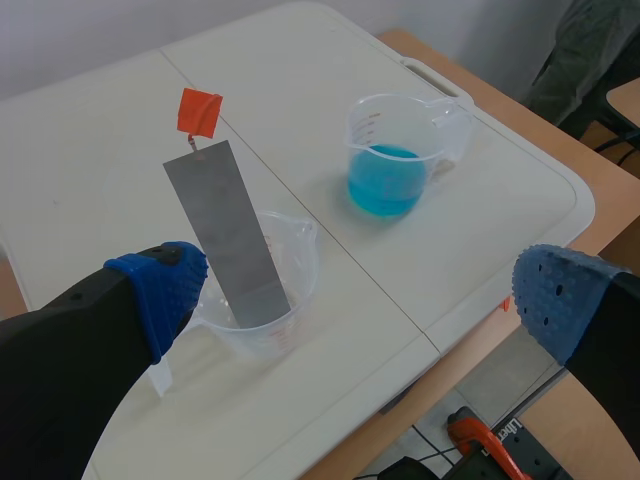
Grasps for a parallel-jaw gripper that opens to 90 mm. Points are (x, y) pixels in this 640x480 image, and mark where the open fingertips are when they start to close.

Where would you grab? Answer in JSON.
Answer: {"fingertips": [[161, 134], [253, 141]]}

